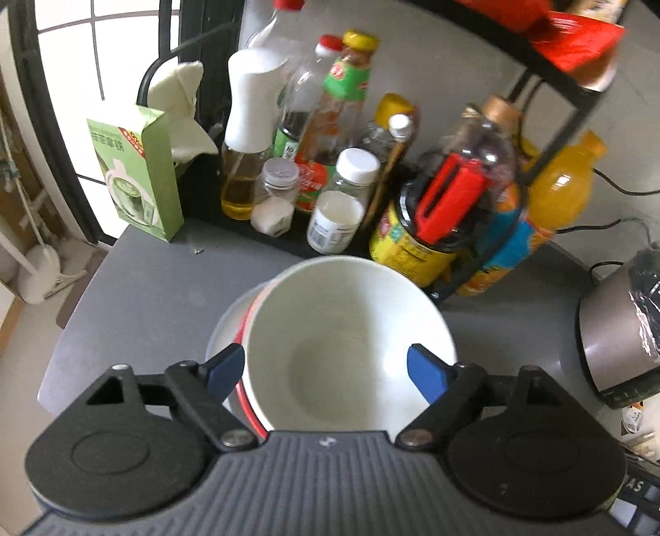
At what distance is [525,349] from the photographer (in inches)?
15.71

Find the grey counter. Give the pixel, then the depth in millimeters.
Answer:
(144, 296), 301 millimeters

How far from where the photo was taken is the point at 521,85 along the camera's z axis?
0.275m

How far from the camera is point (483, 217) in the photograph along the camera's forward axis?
0.925 feet

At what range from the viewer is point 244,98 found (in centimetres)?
23.5

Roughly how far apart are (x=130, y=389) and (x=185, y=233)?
31.9cm

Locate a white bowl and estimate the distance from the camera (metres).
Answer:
(351,342), 0.256 metres

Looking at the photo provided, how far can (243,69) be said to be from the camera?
0.681 ft

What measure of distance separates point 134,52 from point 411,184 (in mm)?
566

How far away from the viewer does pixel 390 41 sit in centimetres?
29.5

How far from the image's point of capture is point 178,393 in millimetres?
75

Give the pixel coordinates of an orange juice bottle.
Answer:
(565, 189)

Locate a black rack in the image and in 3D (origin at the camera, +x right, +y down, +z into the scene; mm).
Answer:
(289, 243), at (-46, -38, 361)

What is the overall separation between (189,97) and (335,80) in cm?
21.8

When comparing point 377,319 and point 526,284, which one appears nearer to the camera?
point 377,319

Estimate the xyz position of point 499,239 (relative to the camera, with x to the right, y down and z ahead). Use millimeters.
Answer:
(167, -34, 263)

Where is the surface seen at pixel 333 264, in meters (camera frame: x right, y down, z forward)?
(0.004, -0.008, 0.227)

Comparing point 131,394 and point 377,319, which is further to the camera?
point 377,319

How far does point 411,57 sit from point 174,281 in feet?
1.317

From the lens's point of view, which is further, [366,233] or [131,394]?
[366,233]

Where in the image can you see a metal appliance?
(619, 330)

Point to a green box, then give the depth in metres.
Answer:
(136,172), 0.244 metres

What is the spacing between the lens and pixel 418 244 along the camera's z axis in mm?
302
